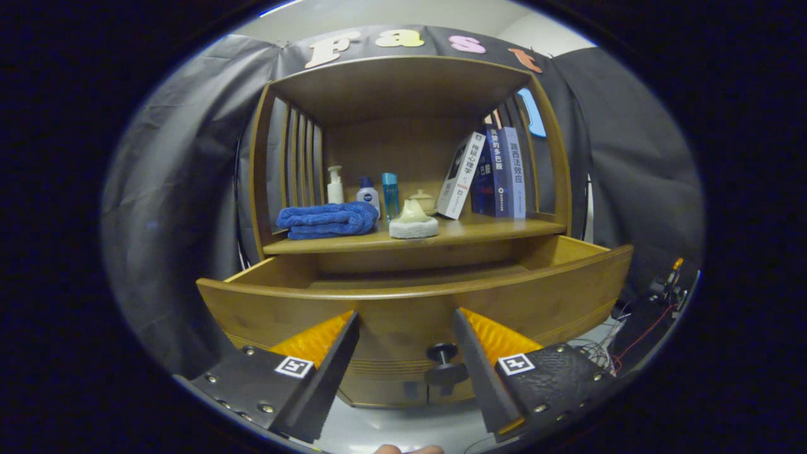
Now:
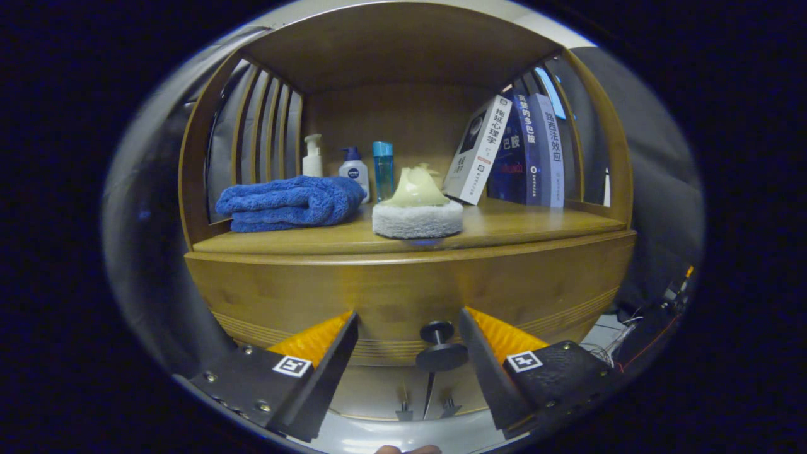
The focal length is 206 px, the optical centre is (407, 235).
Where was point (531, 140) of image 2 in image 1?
[499, 167]
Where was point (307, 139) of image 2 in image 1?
[331, 169]
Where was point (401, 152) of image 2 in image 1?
[404, 179]
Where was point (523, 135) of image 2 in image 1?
[493, 164]
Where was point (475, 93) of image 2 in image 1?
[461, 124]
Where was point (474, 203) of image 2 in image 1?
[455, 218]
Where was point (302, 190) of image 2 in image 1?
[345, 212]
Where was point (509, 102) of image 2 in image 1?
[483, 137]
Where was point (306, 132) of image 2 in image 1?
[327, 161]
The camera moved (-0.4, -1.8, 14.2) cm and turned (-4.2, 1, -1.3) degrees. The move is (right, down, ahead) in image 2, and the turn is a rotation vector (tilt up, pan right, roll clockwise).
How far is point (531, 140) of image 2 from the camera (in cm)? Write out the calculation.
Match in image 1: (499, 167)
Lens distortion: too large to triangulate
Depth: about 27.6 cm
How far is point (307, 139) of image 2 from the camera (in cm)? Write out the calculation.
Match in image 1: (331, 169)
Lens distortion: too large to triangulate
Depth: about 35.4 cm
